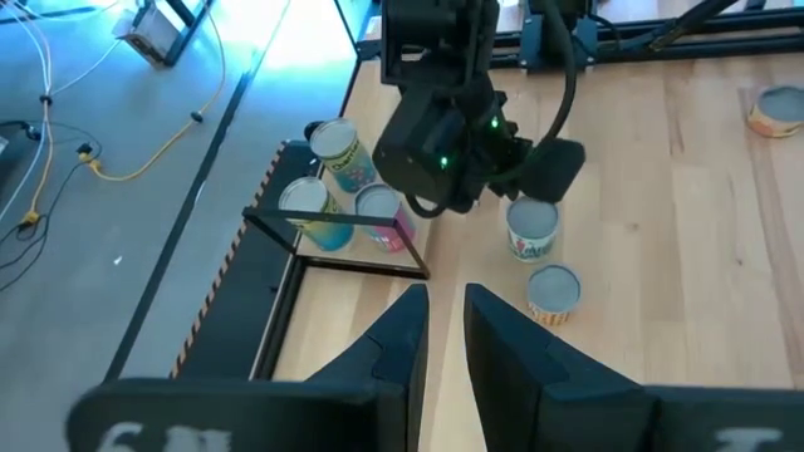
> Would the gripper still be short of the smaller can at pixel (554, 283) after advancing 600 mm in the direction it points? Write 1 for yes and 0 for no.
0
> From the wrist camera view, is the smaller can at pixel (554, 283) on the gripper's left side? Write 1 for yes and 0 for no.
0
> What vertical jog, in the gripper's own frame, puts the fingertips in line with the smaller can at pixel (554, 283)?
down: 173 mm
